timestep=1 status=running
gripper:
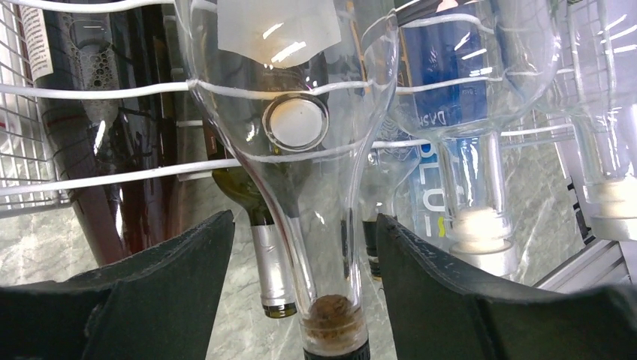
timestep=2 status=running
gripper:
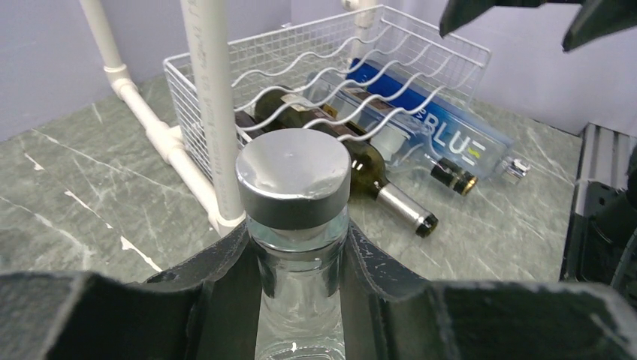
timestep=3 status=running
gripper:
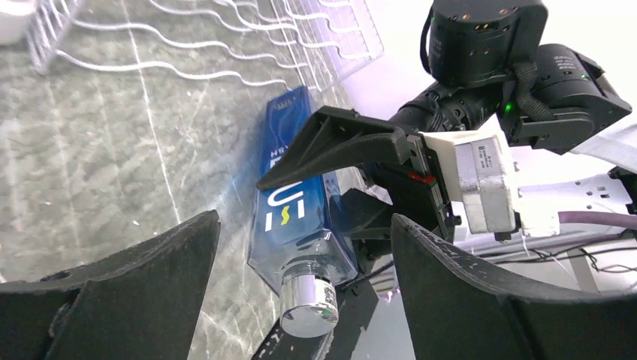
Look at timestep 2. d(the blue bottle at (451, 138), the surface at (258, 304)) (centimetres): 41
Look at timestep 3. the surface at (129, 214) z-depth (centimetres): 26
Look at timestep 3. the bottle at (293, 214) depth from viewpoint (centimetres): 22
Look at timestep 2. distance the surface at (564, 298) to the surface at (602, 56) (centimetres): 72
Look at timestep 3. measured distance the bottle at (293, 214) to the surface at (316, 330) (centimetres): 7
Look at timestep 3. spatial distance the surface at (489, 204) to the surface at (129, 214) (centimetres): 26
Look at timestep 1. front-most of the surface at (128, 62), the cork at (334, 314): cork at (334, 314)
